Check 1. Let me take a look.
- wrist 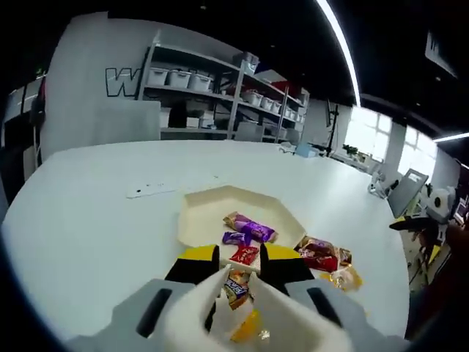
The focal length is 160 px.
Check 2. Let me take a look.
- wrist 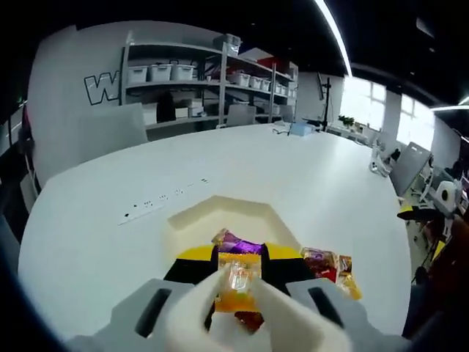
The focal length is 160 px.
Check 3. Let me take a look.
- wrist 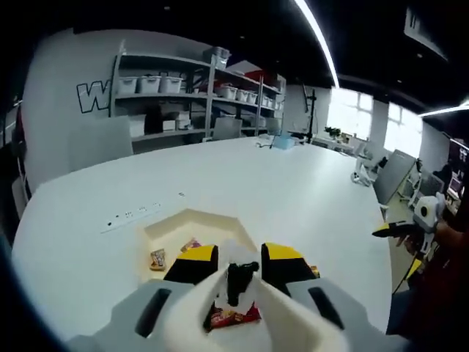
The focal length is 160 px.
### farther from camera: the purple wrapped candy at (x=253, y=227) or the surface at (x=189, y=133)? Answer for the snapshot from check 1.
The surface at (x=189, y=133) lies farther out.

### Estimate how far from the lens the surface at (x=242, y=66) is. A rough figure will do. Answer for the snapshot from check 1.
Approximately 7 feet.

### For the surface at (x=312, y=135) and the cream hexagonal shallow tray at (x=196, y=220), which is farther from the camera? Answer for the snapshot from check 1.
That would be the surface at (x=312, y=135).

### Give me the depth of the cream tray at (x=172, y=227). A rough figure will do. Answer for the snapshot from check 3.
1 foot, roughly.

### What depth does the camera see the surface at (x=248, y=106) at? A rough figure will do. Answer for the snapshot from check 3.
Looks like 11 feet.

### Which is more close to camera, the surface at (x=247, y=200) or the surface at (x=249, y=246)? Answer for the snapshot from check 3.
That would be the surface at (x=249, y=246).

